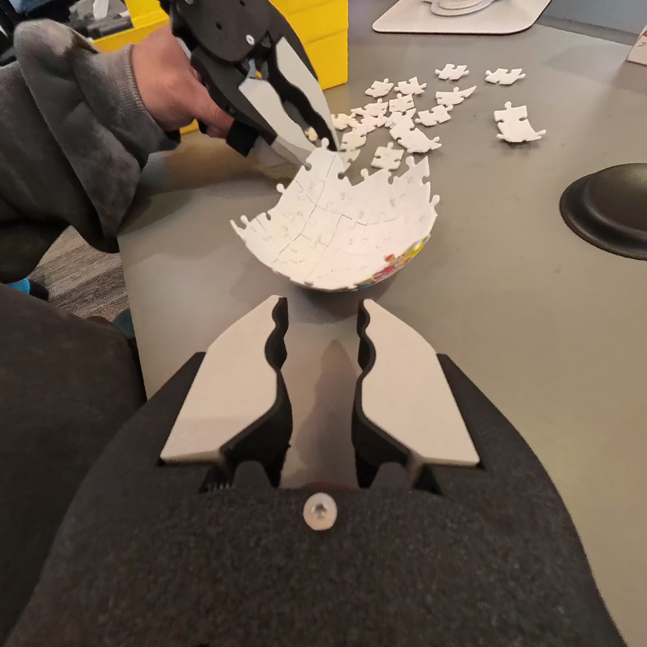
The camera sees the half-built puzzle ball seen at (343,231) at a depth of 8 inches.
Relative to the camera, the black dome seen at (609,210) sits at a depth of 7 inches.
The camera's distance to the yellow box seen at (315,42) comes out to 12 inches.
